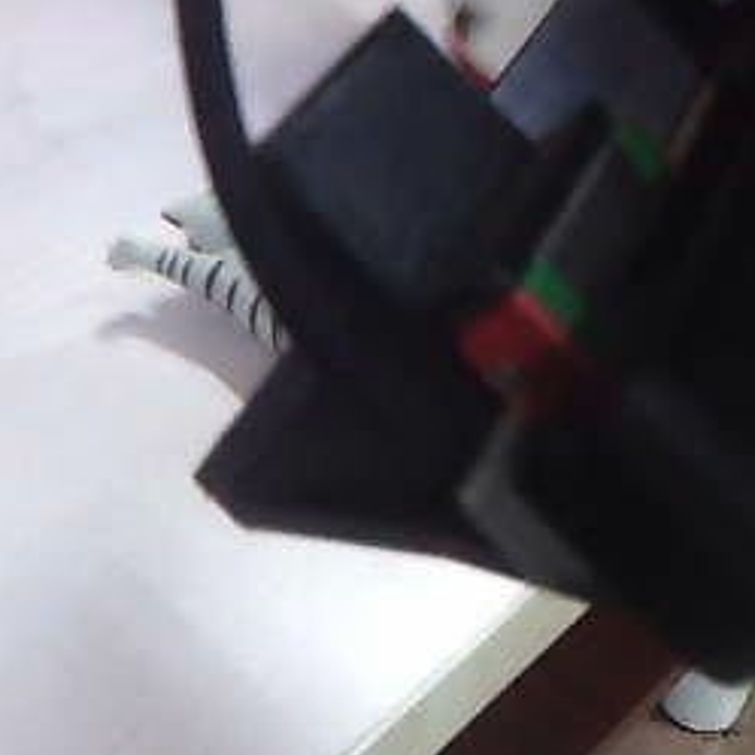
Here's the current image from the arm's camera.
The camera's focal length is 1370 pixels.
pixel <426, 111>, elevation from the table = 0.105 m
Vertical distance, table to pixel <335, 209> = 0.103 m
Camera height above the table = 0.172 m
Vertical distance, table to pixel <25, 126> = 0.000 m
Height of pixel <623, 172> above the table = 0.103 m
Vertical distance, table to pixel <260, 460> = 0.047 m
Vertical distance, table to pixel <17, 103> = 0.000 m
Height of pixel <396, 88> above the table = 0.106 m
